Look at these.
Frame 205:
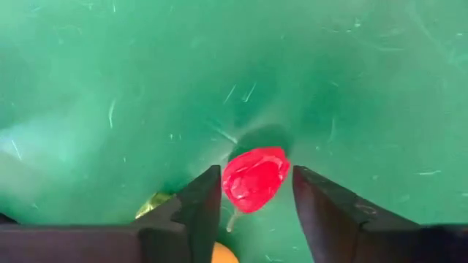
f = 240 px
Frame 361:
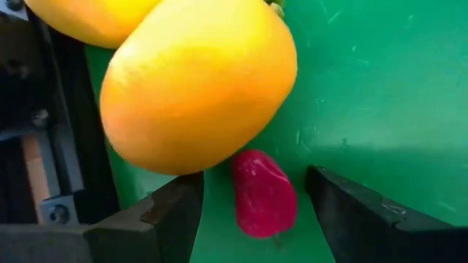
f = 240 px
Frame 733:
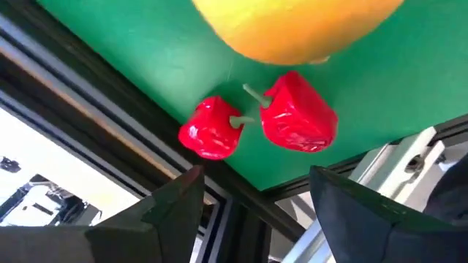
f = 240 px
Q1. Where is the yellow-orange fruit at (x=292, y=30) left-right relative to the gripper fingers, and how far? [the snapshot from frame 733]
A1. Close to 0.002 m to the right.

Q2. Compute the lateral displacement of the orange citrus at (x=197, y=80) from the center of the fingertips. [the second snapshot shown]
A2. Around 0.020 m to the left.

